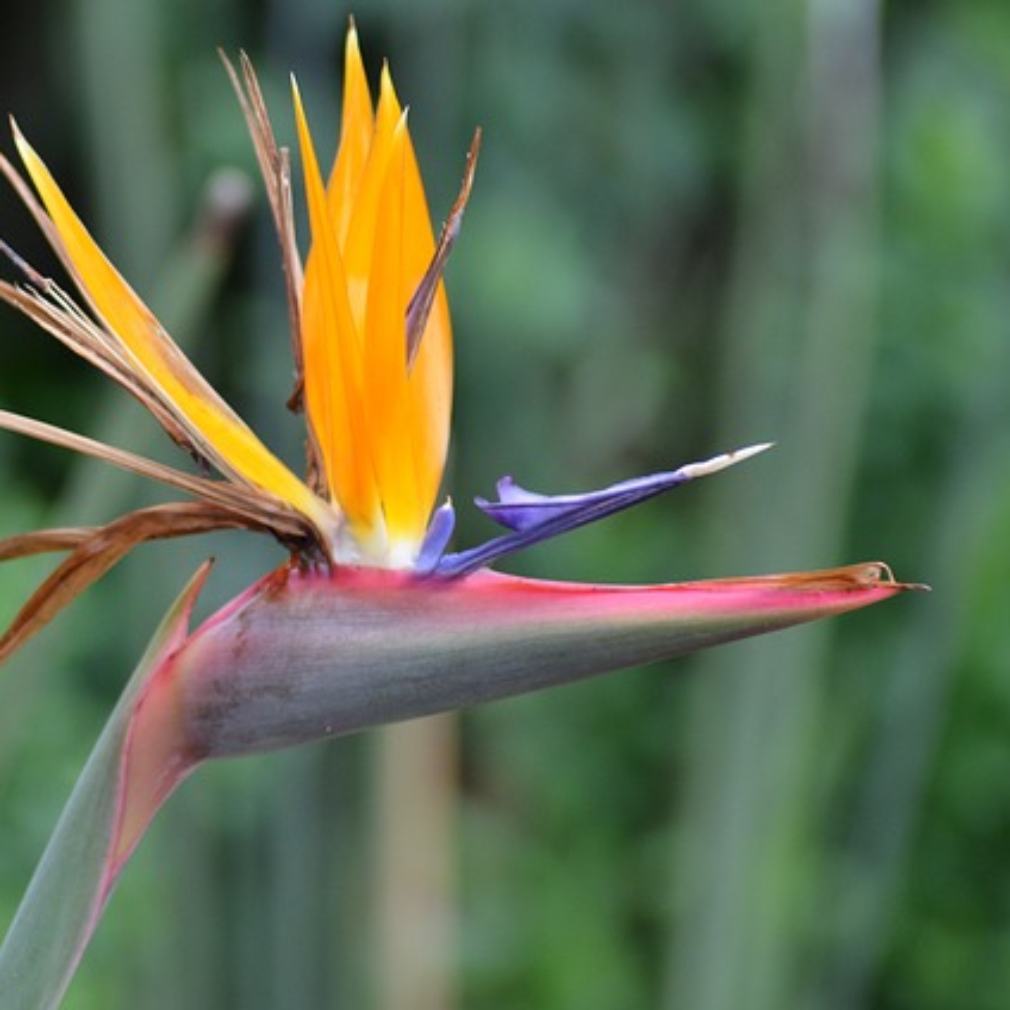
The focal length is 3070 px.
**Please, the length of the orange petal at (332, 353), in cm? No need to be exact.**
9 cm

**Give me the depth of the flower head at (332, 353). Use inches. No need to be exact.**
24 in

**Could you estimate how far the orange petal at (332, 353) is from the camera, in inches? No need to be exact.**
24 in

